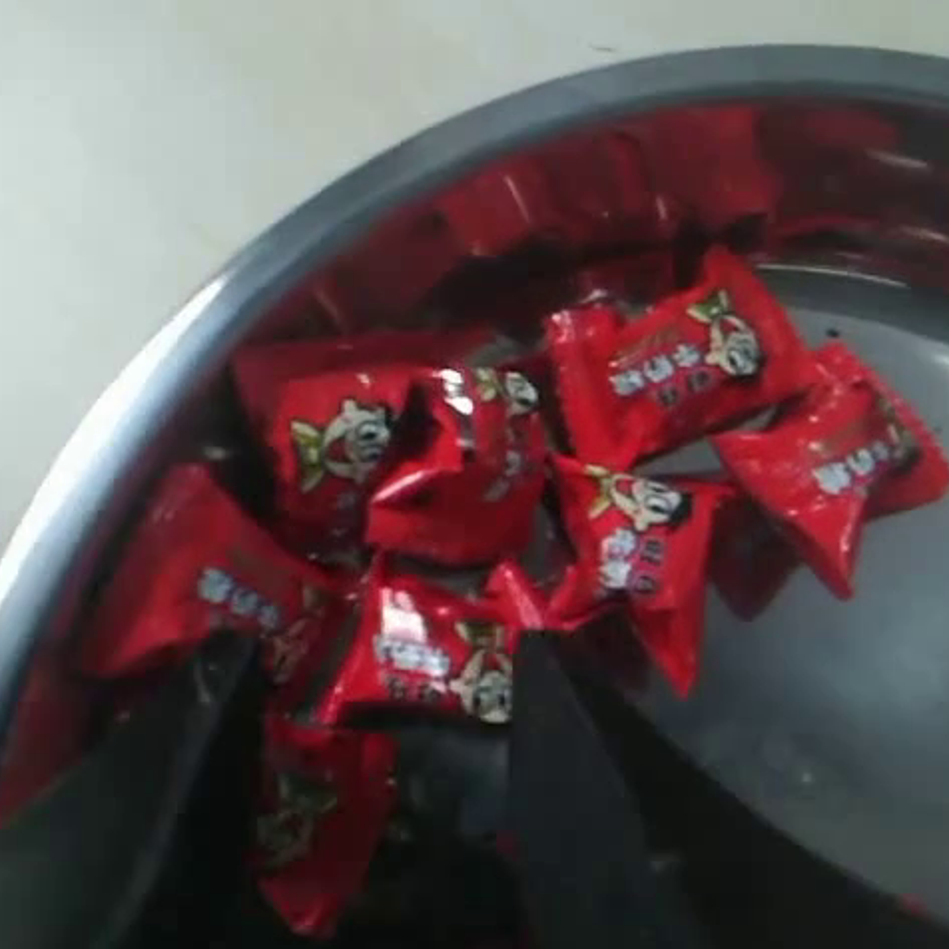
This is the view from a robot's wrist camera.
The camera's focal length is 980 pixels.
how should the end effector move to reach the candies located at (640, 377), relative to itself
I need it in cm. 3.9 cm to the right, 2.7 cm up and 4.7 cm forward
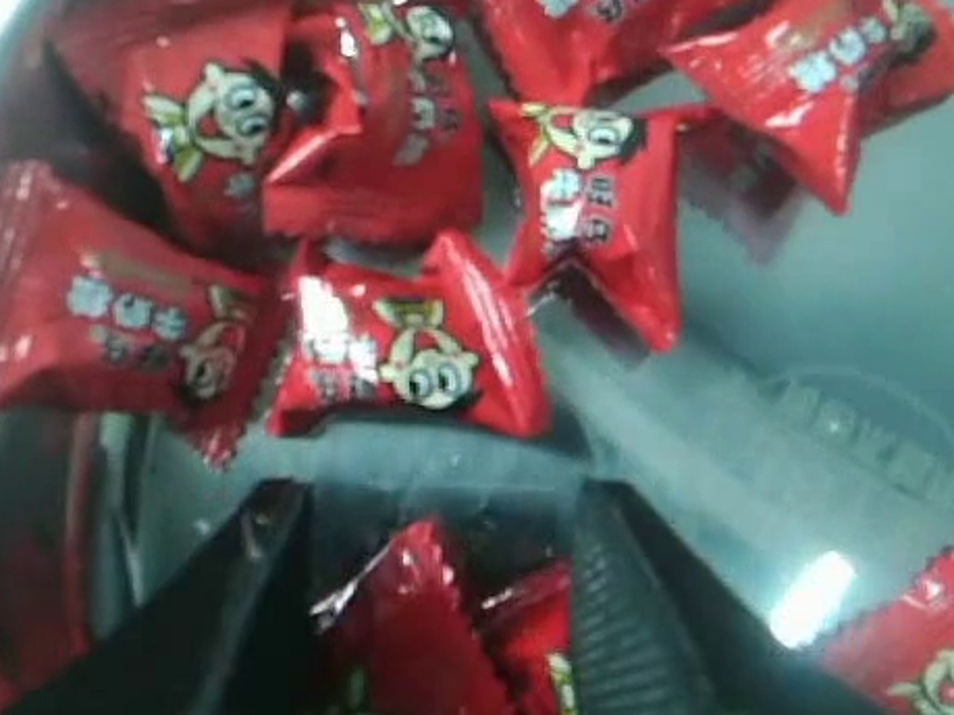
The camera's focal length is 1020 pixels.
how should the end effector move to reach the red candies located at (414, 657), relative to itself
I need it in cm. 0.4 cm to the left, 0.8 cm down and 0.8 cm back
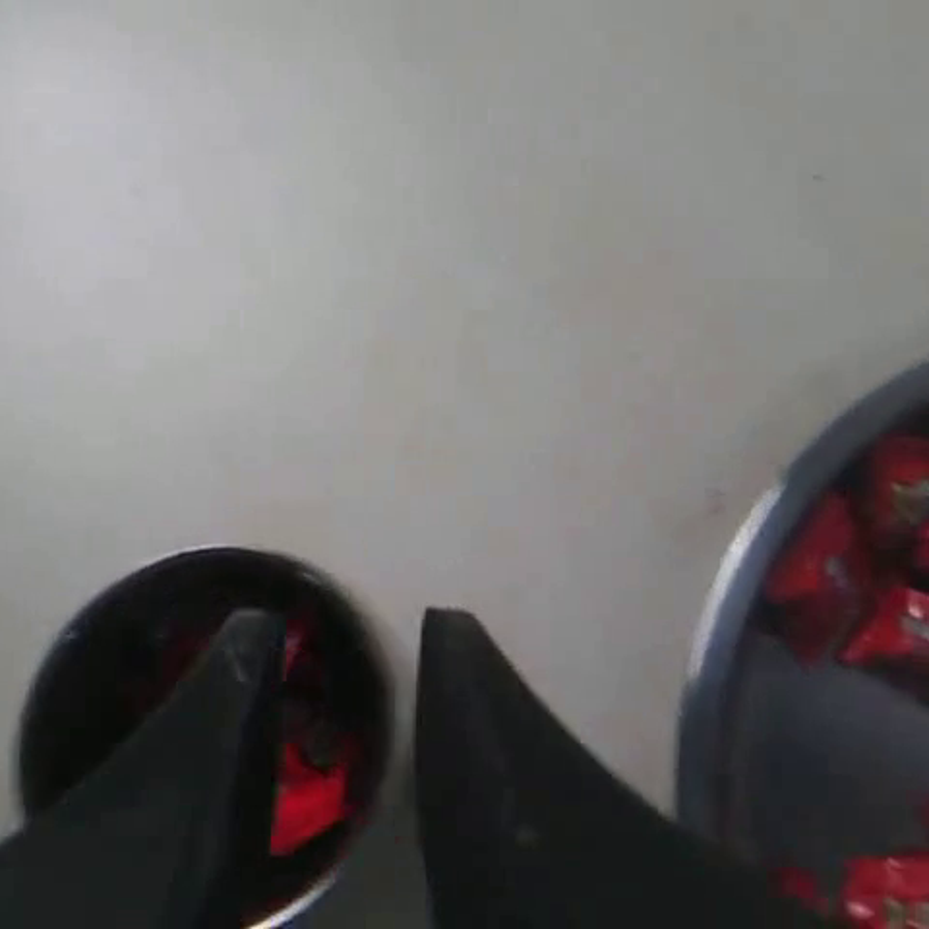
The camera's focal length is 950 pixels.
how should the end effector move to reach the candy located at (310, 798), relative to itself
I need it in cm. 0.9 cm to the left, 6.0 cm down and 4.6 cm forward
